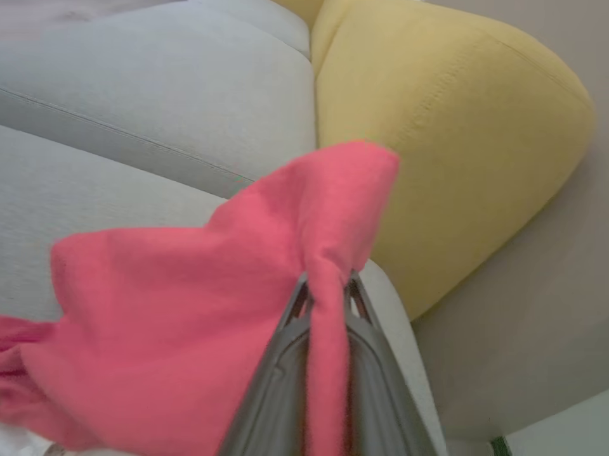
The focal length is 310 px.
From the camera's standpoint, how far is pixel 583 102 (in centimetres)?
40.1

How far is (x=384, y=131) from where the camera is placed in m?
0.458

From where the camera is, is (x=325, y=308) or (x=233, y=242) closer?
(x=325, y=308)

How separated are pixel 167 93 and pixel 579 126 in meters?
0.623

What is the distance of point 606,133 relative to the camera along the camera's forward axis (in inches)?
17.69

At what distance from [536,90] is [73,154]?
21.44 inches

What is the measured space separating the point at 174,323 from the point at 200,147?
16.90 inches

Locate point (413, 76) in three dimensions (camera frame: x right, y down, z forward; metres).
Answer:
(0.151, -0.210, 0.437)

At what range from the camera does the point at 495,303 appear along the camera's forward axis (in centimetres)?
52.9

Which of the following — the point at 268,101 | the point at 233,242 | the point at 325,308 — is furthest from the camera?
the point at 268,101

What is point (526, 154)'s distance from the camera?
0.417m

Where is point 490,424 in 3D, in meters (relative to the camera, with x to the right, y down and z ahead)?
(0.395, 0.419, 0.601)

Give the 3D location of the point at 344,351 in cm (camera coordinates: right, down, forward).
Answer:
(0.9, 2.9, 7.1)

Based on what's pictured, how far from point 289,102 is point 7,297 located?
70.6cm

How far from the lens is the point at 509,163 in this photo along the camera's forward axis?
424mm

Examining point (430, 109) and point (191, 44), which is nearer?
point (430, 109)

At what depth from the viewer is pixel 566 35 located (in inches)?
23.09

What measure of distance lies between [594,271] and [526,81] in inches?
10.88

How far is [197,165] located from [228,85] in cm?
26.7

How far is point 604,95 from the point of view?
472mm

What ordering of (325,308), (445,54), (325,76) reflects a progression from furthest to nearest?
(325,76) > (445,54) > (325,308)

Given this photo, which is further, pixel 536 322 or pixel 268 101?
pixel 268 101

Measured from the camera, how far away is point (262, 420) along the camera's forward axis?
0.181 feet
